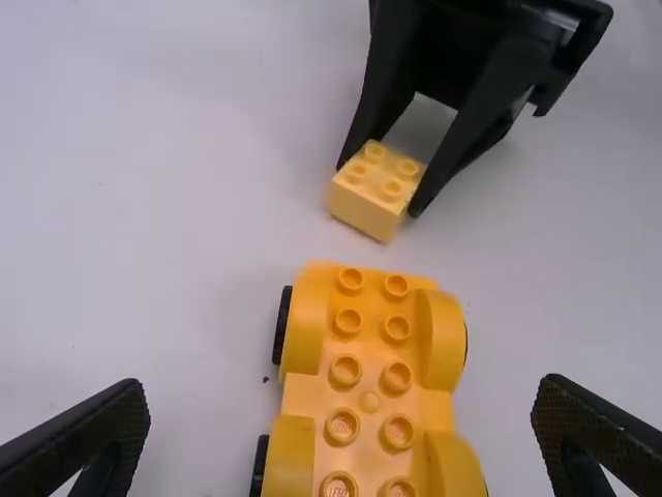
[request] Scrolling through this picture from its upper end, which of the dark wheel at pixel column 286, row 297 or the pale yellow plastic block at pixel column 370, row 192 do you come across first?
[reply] The pale yellow plastic block
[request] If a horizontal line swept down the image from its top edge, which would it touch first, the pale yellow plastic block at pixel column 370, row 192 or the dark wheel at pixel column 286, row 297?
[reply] The pale yellow plastic block
